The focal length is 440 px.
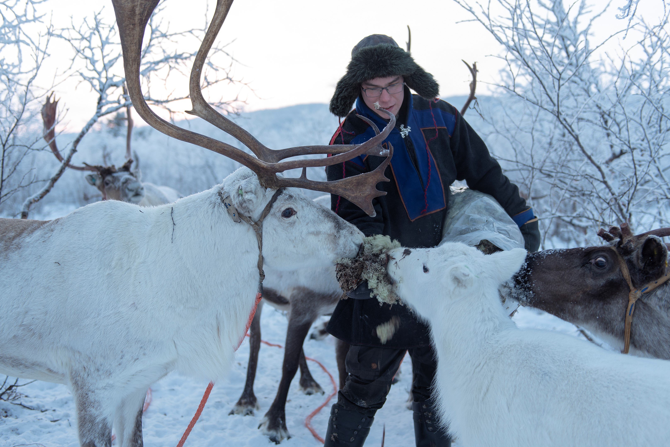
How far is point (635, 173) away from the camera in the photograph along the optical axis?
3.76 m

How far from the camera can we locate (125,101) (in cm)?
464

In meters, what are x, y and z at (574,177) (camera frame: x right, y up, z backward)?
(2.77, 0.53, -5.20)

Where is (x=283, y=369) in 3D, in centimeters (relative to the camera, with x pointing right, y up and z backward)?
(-45, -127, -381)

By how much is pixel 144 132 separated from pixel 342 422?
27974 mm

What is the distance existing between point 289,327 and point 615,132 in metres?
3.89

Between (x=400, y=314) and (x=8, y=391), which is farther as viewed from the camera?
(x=8, y=391)

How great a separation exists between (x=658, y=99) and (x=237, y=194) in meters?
4.19

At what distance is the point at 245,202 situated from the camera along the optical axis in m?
2.29

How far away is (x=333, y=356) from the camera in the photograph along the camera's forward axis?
5722 mm

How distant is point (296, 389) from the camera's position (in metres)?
4.76

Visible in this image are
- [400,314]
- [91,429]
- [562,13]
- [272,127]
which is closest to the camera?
[91,429]

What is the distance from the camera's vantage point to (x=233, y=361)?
246 centimetres

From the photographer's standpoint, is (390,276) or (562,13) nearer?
(390,276)

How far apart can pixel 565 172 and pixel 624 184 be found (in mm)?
1101

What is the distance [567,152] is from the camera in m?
5.47

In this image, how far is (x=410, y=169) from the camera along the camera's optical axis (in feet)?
8.91

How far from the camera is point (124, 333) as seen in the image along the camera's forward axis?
2104mm

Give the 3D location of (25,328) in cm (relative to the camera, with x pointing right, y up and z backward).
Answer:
(-153, -52, -215)

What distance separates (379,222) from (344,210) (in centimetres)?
23

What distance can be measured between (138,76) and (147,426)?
296 cm

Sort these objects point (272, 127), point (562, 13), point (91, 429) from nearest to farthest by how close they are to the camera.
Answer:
point (91, 429), point (562, 13), point (272, 127)

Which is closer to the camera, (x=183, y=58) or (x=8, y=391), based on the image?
(x=8, y=391)
